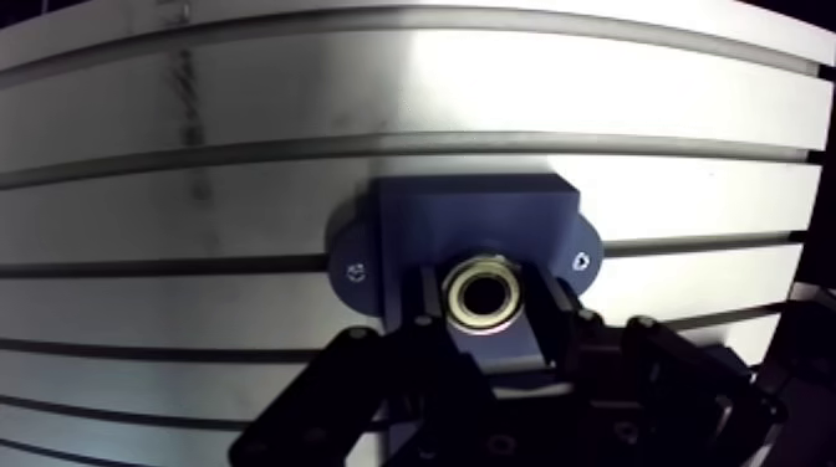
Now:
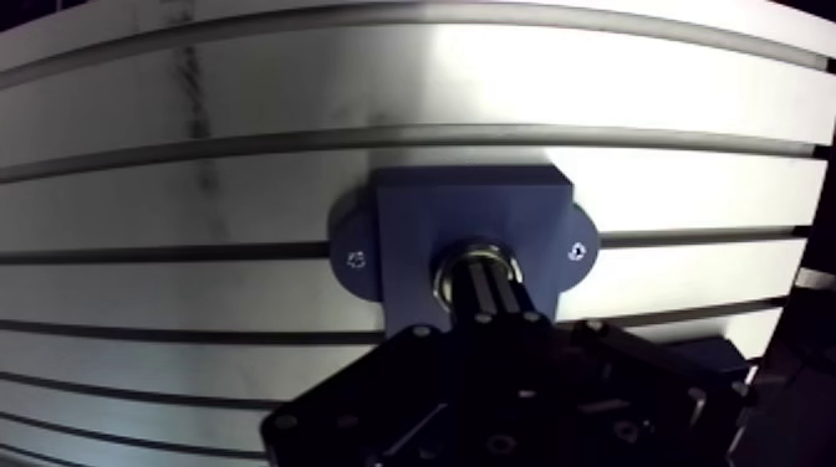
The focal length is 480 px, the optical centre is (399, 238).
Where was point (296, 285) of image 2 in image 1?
[292, 299]
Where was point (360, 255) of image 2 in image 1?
[359, 267]
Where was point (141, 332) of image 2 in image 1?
[128, 350]
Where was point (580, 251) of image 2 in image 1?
[583, 261]
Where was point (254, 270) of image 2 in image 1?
[248, 284]
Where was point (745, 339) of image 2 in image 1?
[745, 347]
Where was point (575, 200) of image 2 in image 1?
[580, 209]
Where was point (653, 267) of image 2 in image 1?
[654, 276]
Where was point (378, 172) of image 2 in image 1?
[379, 181]
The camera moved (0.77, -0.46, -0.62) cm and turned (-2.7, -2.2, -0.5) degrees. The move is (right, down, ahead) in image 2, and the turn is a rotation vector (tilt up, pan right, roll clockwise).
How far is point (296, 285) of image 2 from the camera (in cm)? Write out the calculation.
In image 1: (292, 299)
Lens distortion: small
Without the rotation = (292, 299) rotated by (2.7, 2.2, 0.5) degrees = (311, 275)
Shift in x = 311 - 296 = 15 px
Pixels from centre = 311 - 399 = -88 px
Depth = (focal length · move right - pixels from centre · move ahead) / shift = (480 · 0.77 - (-88) · (-0.62)) / 15 = (369.6 - 54.56) / 15 = 315.04 / 15 = 21.0 cm
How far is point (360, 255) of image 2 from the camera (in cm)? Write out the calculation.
In image 1: (359, 267)
Lens distortion: small
Without the rotation = (359, 267) rotated by (2.7, 2.2, 0.5) degrees = (377, 244)
Shift in x = 377 - 360 = 17 px
Pixels from centre = 377 - 399 = -22 px
Depth = (focal length · move right - pixels from centre · move ahead) / shift = (480 · 0.77 - (-22) · (-0.62)) / 17 = (369.6 - 13.64) / 17 = 355.96 / 17 = 20.9 cm
